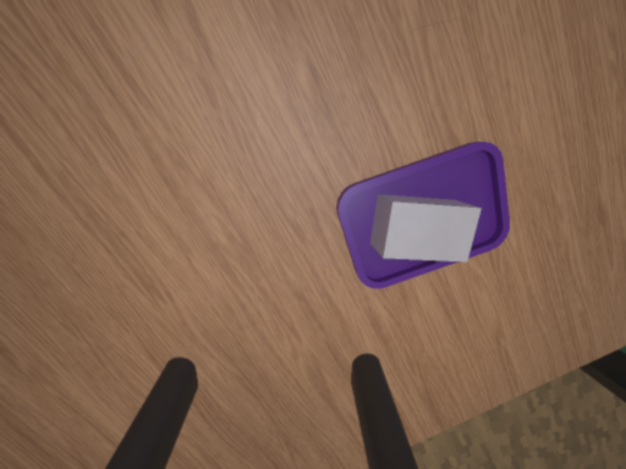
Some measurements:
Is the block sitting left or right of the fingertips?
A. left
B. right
B.
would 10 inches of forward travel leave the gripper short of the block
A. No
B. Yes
A.
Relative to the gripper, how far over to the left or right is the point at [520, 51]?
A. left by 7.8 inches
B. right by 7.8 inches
B.
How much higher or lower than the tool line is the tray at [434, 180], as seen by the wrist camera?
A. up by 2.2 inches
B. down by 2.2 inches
A.
